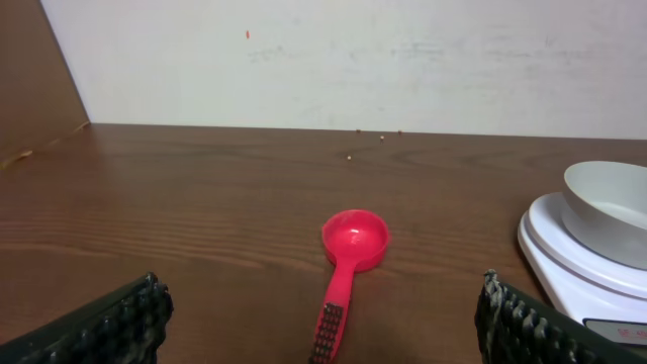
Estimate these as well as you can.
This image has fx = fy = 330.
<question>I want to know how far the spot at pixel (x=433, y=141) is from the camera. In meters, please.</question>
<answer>Its depth is about 0.577 meters.</answer>
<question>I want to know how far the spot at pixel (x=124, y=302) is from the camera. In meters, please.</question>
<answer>Its depth is about 0.078 meters.</answer>
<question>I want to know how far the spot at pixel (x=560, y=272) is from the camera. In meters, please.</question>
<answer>Its depth is about 0.288 meters.</answer>
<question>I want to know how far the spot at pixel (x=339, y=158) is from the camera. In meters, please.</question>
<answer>Its depth is about 0.524 meters.</answer>
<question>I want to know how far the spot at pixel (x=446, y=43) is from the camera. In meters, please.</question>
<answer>Its depth is about 0.528 meters.</answer>
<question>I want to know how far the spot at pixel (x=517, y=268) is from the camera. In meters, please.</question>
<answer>Its depth is about 0.322 meters.</answer>
